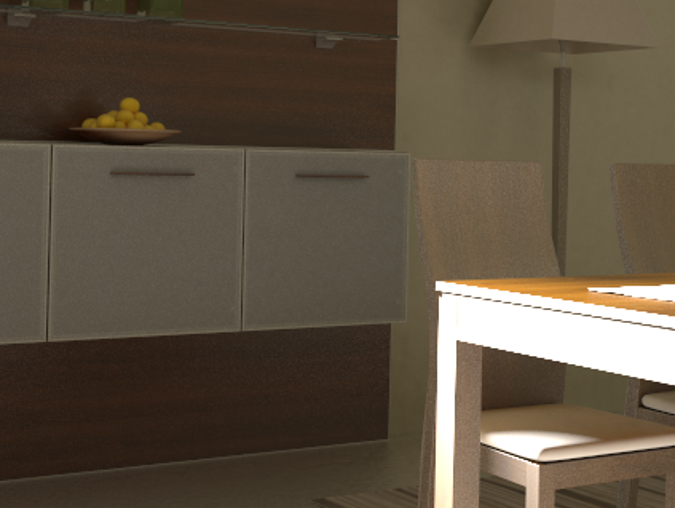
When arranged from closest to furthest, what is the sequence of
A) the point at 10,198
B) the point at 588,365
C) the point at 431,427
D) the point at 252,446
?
1. the point at 588,365
2. the point at 431,427
3. the point at 10,198
4. the point at 252,446

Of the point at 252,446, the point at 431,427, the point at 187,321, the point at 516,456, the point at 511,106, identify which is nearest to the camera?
the point at 516,456

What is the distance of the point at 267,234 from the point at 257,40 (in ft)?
2.40

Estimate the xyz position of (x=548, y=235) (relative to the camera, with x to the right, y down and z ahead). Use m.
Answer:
(0.49, -0.04, 3.25)

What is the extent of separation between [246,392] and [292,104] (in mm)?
991

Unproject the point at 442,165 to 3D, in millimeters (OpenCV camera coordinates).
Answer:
(235, -197, 3137)

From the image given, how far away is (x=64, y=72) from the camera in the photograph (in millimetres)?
4466

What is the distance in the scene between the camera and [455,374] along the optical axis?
8.54 ft

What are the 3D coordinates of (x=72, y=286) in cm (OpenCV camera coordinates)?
(-76, 9, 417)

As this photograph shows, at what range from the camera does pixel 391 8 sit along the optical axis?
199 inches

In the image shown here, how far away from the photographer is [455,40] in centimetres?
525

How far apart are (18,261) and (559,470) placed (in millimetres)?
1938

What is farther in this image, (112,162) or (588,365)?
(112,162)

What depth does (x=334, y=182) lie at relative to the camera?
4.59 metres

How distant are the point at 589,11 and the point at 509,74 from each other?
559mm

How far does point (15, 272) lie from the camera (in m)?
4.09

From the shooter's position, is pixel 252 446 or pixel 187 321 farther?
pixel 252 446

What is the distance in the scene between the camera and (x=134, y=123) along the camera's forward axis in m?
4.27

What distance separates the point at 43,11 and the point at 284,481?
63.7 inches

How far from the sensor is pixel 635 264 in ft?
11.0

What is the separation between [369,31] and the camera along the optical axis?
5010mm

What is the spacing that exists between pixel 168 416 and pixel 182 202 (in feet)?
2.63

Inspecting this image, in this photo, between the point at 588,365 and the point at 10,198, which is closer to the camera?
the point at 588,365
